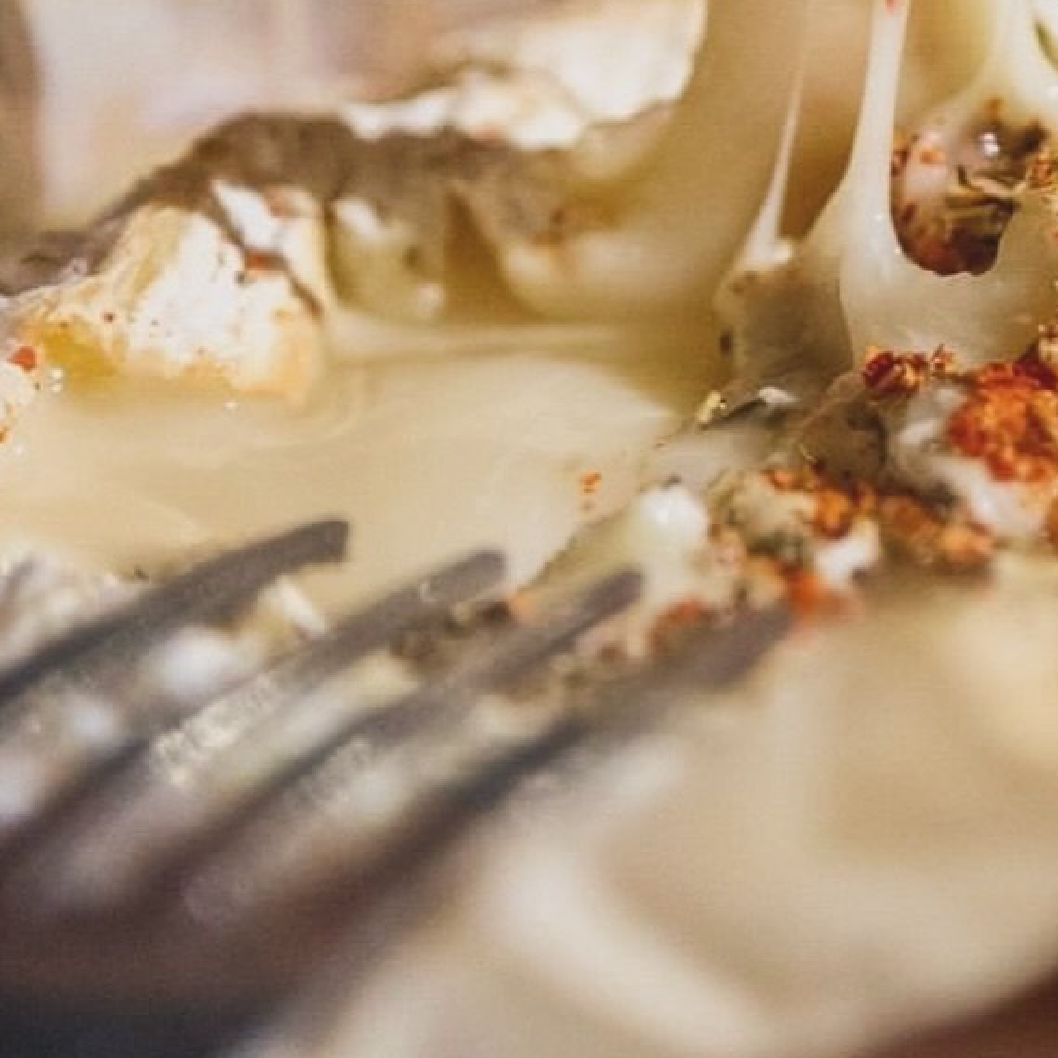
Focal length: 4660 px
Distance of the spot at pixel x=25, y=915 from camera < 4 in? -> no
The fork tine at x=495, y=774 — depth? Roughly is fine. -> The depth is 20 cm.
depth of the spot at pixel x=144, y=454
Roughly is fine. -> Roughly 26 cm from the viewpoint.
